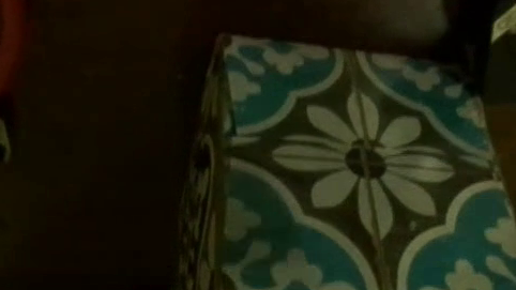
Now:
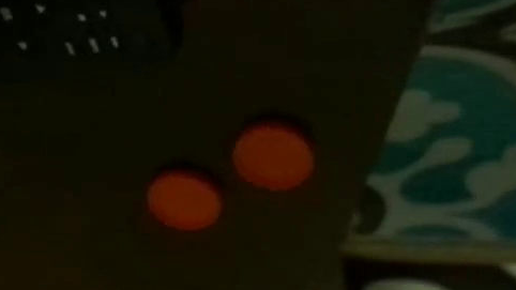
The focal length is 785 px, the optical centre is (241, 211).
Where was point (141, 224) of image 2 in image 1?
out of view
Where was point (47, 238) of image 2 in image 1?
out of view
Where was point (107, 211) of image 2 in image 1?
out of view
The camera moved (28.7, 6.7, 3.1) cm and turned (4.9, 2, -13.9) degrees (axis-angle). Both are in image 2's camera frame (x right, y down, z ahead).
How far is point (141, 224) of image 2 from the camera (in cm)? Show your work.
Same point in image 1: out of view, so can't triangulate
Depth ≈ 36.3 cm
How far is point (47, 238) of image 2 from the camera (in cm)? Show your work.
Same point in image 1: out of view, so can't triangulate
Depth ≈ 38.0 cm
